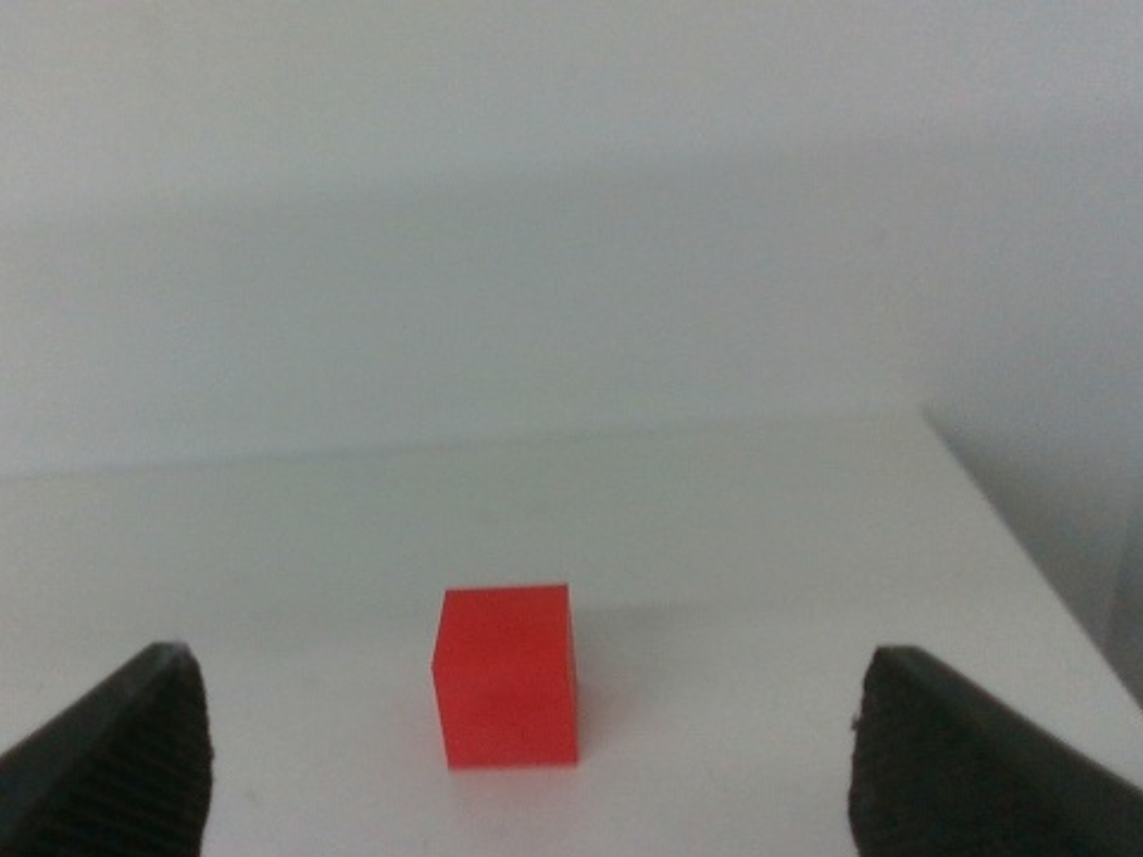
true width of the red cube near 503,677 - 2.0 in
